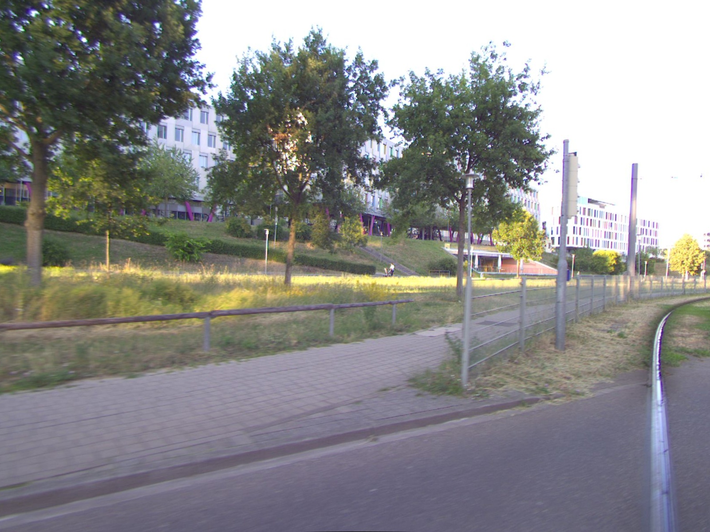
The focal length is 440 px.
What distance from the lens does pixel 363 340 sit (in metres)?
8.00

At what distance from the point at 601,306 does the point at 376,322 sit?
10.1m

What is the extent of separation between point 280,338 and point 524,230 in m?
53.5

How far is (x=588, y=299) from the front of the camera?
13374 millimetres

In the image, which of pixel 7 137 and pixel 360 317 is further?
pixel 7 137

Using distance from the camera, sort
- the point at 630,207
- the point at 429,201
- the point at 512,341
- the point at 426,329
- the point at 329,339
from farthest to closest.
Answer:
the point at 630,207
the point at 429,201
the point at 426,329
the point at 329,339
the point at 512,341

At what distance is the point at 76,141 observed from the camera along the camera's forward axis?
1203 centimetres

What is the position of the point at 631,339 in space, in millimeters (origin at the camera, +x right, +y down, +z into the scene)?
(5569, 1432, 8697)

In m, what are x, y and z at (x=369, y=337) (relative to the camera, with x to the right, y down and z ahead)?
(0.28, 1.33, 8.42)

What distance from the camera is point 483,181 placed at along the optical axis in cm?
2070

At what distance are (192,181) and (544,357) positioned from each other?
6194 centimetres

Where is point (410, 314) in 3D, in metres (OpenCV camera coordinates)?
(1.39, 1.18, 10.93)

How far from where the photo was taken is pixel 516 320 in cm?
713

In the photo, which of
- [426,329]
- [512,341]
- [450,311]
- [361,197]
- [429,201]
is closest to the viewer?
[512,341]

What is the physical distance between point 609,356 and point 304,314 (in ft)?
20.7

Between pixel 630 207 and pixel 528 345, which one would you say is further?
pixel 630 207

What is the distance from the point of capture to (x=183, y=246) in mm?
45834

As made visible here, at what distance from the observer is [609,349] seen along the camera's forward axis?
770cm

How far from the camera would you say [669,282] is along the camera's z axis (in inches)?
1058

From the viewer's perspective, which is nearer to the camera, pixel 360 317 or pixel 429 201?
pixel 360 317

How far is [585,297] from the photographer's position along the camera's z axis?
1303cm

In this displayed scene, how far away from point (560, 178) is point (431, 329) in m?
3.88

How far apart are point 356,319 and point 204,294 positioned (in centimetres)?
391
